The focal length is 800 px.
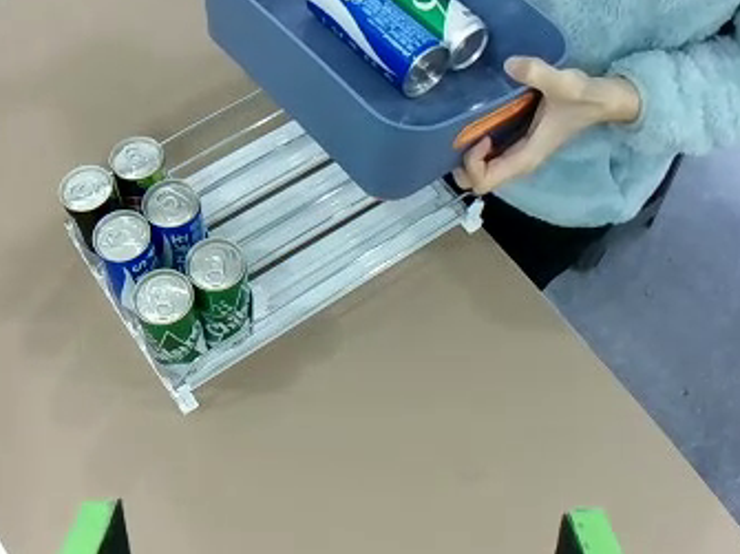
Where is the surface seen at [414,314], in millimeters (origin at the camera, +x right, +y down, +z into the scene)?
(45, 38, 808)

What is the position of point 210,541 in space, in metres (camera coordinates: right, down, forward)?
(-0.143, 0.240, 0.684)

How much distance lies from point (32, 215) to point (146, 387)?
0.822 feet

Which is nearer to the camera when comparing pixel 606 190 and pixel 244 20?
pixel 244 20

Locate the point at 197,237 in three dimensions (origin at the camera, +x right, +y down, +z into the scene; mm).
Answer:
(-155, -36, 707)

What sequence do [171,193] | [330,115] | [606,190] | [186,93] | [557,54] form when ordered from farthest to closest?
[186,93] > [606,190] > [171,193] > [557,54] > [330,115]

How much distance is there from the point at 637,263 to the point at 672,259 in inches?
4.16

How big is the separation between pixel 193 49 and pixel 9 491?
1.880ft

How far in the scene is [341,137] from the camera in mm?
607

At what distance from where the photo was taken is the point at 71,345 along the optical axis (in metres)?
0.760

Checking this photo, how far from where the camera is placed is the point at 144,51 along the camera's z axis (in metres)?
0.949

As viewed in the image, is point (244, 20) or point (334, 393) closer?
point (244, 20)

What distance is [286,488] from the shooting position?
713 mm

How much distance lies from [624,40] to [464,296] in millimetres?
309

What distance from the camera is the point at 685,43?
653mm

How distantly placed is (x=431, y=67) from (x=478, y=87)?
5.8 cm

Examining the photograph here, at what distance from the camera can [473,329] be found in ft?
2.642

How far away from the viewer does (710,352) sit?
6.067 ft

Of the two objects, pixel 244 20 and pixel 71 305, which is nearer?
pixel 244 20

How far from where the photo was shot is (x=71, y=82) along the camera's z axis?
91.9 centimetres

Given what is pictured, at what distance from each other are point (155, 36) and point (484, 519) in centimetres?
70.2

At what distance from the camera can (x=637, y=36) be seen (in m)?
0.650

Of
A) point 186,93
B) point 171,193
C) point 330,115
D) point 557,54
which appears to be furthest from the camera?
point 186,93
